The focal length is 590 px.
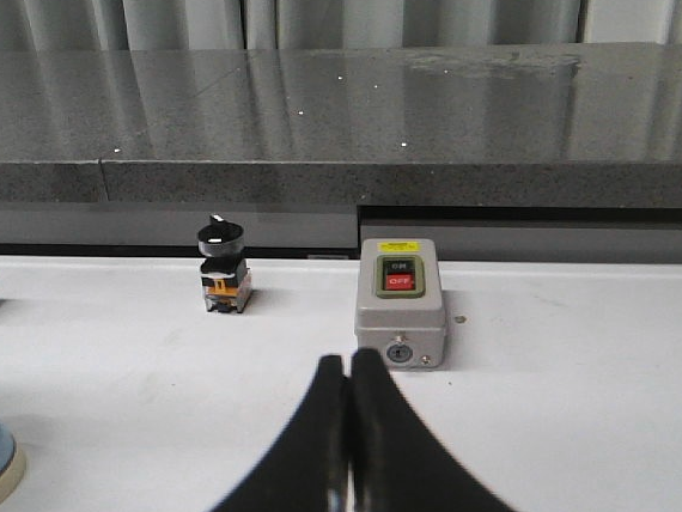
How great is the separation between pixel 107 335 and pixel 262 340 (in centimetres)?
11.8

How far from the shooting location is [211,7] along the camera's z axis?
3.349ft

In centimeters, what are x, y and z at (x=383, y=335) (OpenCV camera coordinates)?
(2.8, 5.2, 38.5)

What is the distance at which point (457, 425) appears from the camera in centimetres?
35.5

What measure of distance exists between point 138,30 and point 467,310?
2.897 ft

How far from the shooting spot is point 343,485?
7.3cm

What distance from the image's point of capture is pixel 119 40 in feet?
3.559

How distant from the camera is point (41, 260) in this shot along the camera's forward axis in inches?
21.84

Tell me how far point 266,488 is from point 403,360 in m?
0.329

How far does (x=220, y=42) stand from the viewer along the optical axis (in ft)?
3.429

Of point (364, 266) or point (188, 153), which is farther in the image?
point (188, 153)

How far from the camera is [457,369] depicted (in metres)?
0.400

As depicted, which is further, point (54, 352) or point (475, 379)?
point (54, 352)

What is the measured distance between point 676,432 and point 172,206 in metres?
0.420

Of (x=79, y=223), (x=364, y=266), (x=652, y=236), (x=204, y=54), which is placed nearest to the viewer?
(x=364, y=266)

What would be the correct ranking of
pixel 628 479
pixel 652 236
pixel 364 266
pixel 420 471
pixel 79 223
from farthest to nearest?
pixel 79 223 > pixel 652 236 > pixel 364 266 > pixel 628 479 > pixel 420 471

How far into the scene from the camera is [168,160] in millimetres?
504

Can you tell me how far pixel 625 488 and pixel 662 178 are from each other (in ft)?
0.849

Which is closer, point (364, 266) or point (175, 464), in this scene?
point (175, 464)

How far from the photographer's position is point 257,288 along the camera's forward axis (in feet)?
1.637

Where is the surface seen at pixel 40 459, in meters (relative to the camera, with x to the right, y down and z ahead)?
(-0.171, 0.116, 0.343)

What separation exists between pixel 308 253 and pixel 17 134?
0.316 m

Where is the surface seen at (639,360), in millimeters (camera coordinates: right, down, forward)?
(200, 70, 400)
